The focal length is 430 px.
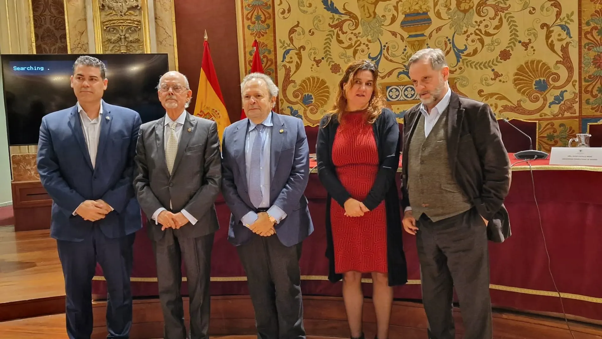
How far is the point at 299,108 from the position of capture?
414 centimetres

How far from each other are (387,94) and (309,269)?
79.3 inches

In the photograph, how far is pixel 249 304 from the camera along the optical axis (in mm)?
2525

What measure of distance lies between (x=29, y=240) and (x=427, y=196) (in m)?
4.35

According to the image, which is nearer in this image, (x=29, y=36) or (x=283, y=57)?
(x=283, y=57)

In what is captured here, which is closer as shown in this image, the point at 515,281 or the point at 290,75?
the point at 515,281

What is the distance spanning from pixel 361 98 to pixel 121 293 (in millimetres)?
1544

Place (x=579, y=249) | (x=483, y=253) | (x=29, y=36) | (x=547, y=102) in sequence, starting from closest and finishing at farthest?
1. (x=483, y=253)
2. (x=579, y=249)
3. (x=547, y=102)
4. (x=29, y=36)

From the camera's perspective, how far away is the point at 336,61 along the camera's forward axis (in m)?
3.98

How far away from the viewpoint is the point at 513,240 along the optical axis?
2.14 meters

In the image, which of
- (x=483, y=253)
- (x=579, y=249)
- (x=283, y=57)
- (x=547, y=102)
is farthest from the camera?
(x=283, y=57)

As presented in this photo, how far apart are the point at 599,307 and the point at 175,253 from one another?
204 centimetres

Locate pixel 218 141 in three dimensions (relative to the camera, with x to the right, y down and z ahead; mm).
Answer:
(-408, -140, 2113)

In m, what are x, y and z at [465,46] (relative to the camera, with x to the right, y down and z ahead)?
(1.40, -1.05, 3.62)

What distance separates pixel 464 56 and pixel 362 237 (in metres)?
2.33

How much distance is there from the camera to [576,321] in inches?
82.0

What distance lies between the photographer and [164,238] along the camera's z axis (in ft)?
6.68

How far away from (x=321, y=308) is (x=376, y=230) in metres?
0.73

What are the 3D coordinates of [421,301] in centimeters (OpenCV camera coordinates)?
(67, 74, 237)

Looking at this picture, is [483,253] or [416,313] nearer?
[483,253]

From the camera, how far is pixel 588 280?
2.02 m

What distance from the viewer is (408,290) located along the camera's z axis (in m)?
2.37

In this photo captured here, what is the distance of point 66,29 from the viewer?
4453 mm
